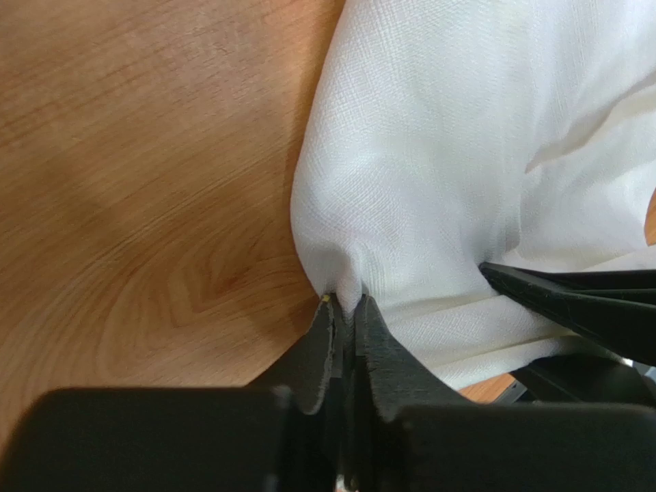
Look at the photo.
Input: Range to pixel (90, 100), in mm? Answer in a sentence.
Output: Relative to the camera, pixel (90, 100) sits at a depth of 98 mm.
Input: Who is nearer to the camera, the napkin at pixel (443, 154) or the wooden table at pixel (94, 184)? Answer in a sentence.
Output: The nearer to the camera, of the napkin at pixel (443, 154) and the wooden table at pixel (94, 184), is the wooden table.
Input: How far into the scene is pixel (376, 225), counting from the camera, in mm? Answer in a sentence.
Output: The camera is separated from pixel (376, 225) by 142 mm.
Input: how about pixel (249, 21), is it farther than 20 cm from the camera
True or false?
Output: False.
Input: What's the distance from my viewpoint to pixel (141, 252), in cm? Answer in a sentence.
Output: Measured from the camera, pixel (141, 252) is 11.6 cm away.
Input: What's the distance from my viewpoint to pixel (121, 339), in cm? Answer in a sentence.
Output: Along the camera's viewing axis, pixel (121, 339) is 12.1 cm out.
